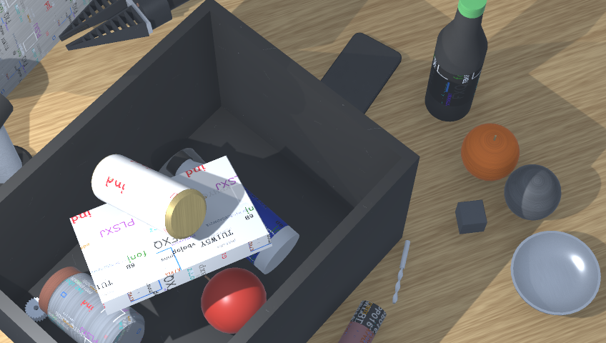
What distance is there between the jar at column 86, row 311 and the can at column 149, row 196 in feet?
0.6 feet

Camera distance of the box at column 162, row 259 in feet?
3.9 feet

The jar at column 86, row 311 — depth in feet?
4.1 feet

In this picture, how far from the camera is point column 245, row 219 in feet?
3.9 feet

